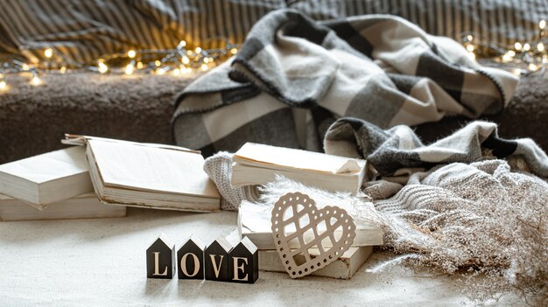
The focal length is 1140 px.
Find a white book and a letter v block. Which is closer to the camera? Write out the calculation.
White book: at (148, 176), depth ≈ 178.5 cm
Letter v block: at (217, 260), depth ≈ 153.0 cm
Comparison: 153.0 < 178.5
Answer: letter v block
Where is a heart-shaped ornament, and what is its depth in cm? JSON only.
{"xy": [309, 233], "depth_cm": 157.1}
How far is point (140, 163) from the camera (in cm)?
180.9
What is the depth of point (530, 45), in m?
2.289
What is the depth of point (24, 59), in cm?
230.5
